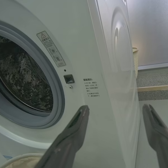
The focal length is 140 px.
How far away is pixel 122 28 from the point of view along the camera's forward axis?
0.463 metres

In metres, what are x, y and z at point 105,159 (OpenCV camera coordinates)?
(0.066, 0.244, 0.427)

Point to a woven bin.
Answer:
(135, 59)

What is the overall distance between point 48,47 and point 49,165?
12.01 inches

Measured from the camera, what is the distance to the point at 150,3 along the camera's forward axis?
3.267 feet

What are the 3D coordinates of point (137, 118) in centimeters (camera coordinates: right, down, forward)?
(29.4, 19.4, 71.4)

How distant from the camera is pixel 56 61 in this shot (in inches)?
13.75

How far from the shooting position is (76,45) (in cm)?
28.9

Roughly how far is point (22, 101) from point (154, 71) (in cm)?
102.1

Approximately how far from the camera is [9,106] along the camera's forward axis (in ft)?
1.850

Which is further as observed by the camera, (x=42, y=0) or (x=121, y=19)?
(x=121, y=19)

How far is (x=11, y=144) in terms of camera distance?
0.604 metres

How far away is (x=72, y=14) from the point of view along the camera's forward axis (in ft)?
0.871

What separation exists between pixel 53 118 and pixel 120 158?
0.242 m

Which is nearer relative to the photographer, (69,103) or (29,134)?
(69,103)

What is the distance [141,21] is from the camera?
1082 mm

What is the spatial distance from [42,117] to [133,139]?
0.369 m

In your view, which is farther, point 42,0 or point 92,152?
point 92,152
